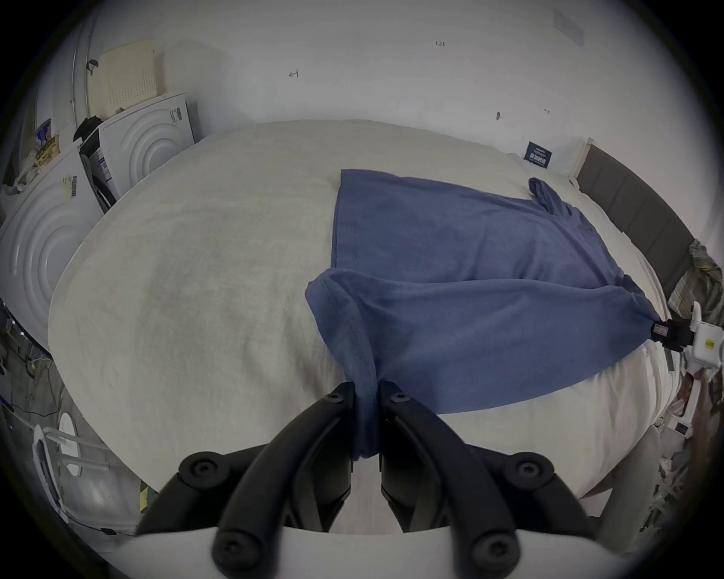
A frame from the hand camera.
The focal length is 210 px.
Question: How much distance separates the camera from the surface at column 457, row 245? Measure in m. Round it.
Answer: It's about 0.24 m away.

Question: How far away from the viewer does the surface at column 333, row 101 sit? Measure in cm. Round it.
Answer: Looks like 74 cm.

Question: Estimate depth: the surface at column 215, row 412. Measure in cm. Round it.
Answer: It's 12 cm away.

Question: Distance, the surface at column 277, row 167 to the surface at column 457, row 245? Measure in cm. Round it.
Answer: Approximately 36 cm.

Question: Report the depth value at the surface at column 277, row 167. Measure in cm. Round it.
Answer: About 36 cm from the camera.

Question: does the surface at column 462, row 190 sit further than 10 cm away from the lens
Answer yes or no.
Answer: Yes

